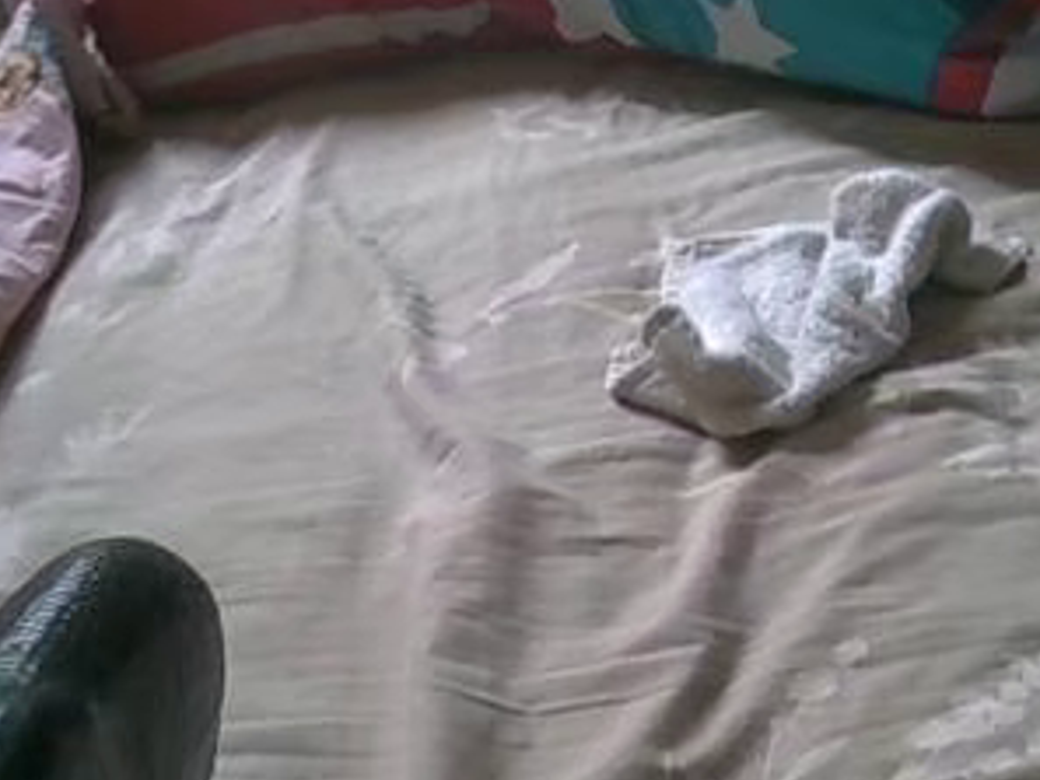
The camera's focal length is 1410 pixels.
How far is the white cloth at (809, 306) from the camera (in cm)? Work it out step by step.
Real size: about 18.9 cm
Opposite edges: (610, 378), (999, 238)
Apparent size = sqrt((999 - 610)^2 + (378 - 238)^2) = 413 px
Depth = focal length * real size / apparent size = 1410 * 18.9 / 413 = 64.5 cm
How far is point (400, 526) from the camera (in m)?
0.60
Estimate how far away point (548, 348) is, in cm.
68.9
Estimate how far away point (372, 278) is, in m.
0.79
